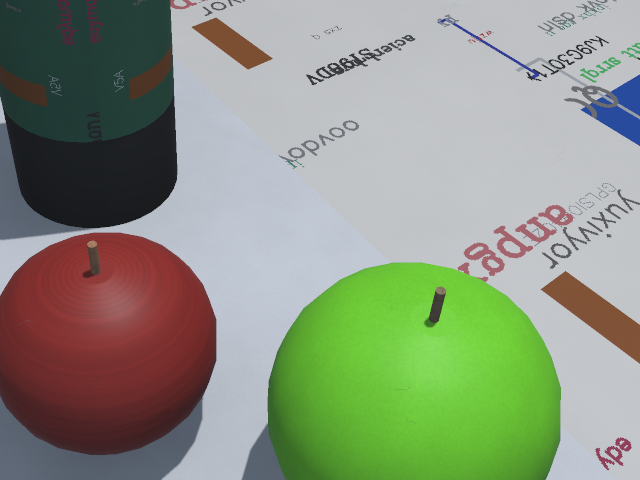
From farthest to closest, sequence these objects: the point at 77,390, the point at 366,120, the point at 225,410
the point at 366,120
the point at 225,410
the point at 77,390

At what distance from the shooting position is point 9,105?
308 millimetres

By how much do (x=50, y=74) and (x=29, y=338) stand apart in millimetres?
94

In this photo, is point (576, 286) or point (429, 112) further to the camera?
point (429, 112)

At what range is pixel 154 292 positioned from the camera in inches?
9.55

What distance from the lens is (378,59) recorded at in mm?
428

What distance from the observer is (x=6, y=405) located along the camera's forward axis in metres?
0.248

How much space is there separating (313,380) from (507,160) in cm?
19.1

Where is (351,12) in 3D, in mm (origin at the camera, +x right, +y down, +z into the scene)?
(16, -113, 455)

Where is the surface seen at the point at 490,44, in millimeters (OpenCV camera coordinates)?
(82, -94, 444)

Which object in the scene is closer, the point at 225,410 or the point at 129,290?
the point at 129,290

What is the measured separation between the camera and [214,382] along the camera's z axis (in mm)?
291

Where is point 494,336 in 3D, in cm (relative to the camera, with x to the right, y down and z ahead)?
(4.2, 2.3, 22.2)

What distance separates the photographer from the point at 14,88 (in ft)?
0.981

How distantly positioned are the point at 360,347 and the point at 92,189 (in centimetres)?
14.4

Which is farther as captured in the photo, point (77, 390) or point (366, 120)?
point (366, 120)

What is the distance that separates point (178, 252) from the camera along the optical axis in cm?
33.0

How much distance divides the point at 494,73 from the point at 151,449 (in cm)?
24.6

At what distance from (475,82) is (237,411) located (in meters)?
0.209

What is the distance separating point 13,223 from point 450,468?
197mm

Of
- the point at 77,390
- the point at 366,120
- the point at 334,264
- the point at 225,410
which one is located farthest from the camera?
the point at 366,120

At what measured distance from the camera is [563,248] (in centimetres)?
34.7

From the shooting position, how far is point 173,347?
0.241m
